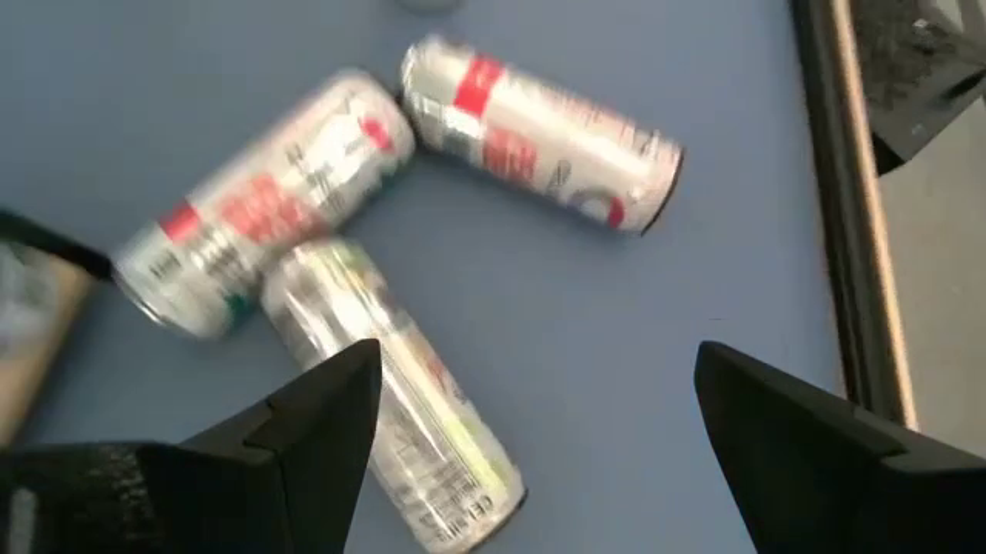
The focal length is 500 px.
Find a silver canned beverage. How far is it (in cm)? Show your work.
Location: (490, 116)
Edge pixels: (403, 76), (668, 194)
Size in the image = sqrt((668 - 403)**2 + (194 - 76)**2) = 290 px
Physical size ~ 15.1 cm
Depth = focal length * physical size / size in the image = 500 * 15.1 / 290 = 26.0 cm
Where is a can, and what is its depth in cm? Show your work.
Location: (285, 193)
Edge pixels: (147, 313), (392, 99)
Size in the image = sqrt((392 - 147)**2 + (313 - 99)**2) = 325 px
Physical size ~ 15.1 cm
Depth = focal length * physical size / size in the image = 500 * 15.1 / 325 = 23.2 cm
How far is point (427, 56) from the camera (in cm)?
25.6
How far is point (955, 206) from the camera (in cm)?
124.3
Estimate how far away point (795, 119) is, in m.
0.34
